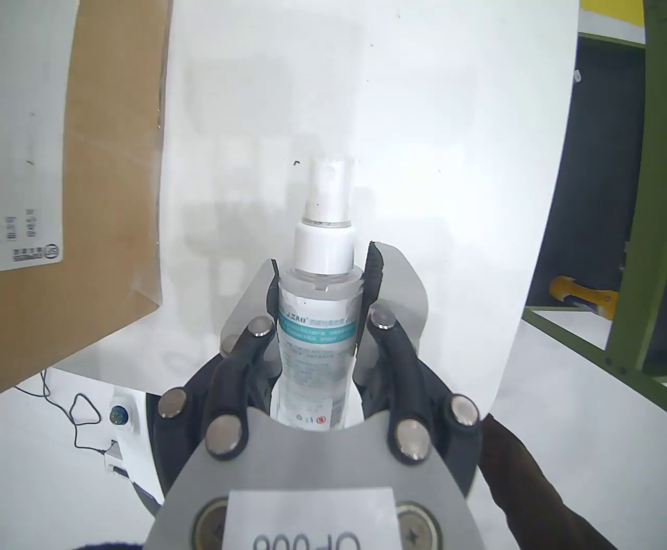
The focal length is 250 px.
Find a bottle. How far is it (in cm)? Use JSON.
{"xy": [320, 289], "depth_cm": 10.2}
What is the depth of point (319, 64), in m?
0.148
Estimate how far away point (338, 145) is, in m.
0.157
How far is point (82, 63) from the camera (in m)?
0.105
